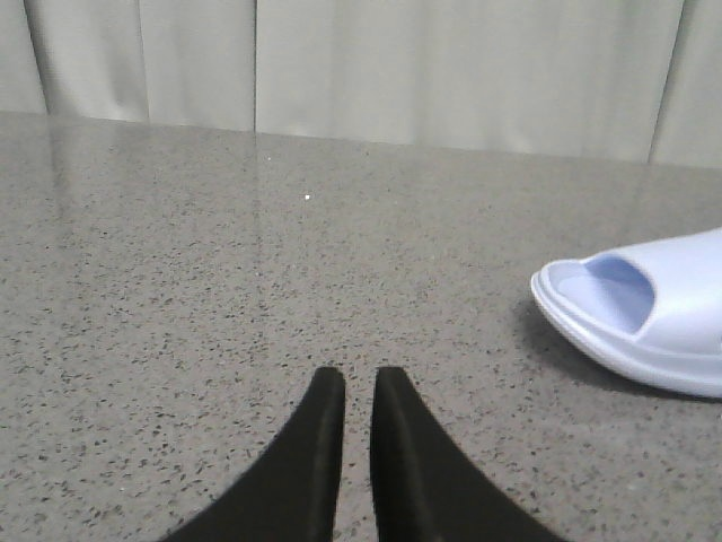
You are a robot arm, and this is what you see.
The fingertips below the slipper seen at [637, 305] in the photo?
yes
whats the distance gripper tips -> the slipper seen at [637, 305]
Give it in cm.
20.8 cm
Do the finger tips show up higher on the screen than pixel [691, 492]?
yes
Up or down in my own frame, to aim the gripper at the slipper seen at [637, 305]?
down
